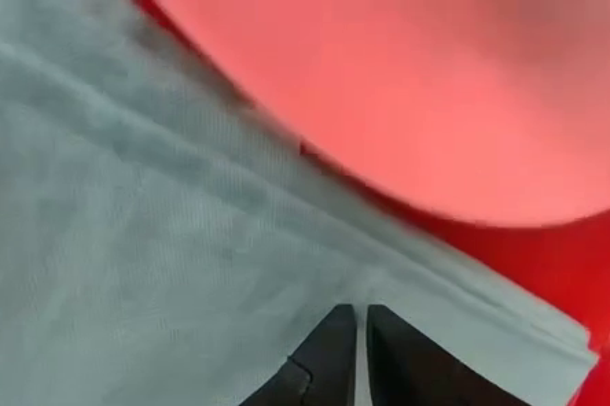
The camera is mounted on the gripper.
<question>Does the napkin at 88,247 appear on the left or right relative to the tool tip?</question>
<answer>Left.</answer>
<question>by how far is the napkin at 88,247 above or below the gripper axis in the wrist cam image
Give it in mm.</question>
<answer>Up: 23 mm.</answer>
